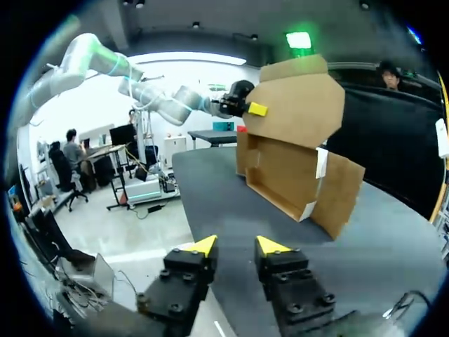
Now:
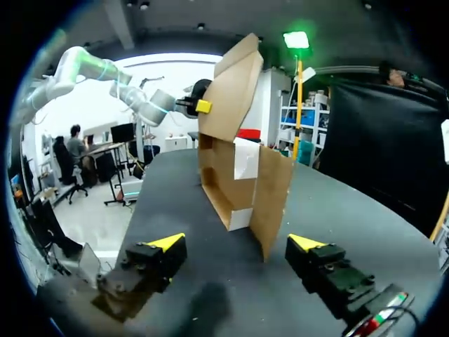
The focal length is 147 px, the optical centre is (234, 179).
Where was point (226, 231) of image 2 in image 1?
[296, 222]
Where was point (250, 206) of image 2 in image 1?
[315, 200]
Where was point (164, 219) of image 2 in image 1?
[234, 221]
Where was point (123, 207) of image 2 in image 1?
[128, 211]
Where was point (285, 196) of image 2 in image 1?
[356, 190]
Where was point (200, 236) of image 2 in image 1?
[279, 230]
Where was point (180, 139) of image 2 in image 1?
[179, 138]
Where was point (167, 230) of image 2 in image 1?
[245, 231]
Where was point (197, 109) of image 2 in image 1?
[250, 111]
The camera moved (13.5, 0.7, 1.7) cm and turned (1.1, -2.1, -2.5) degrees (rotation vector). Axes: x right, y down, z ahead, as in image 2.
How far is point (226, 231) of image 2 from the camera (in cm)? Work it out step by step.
In image 1: (296, 222)
Lens distortion: too large to triangulate
Depth ≈ 23.1 cm
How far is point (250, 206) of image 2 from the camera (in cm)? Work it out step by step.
In image 1: (315, 200)
Lens distortion: too large to triangulate
Depth ≈ 23.1 cm
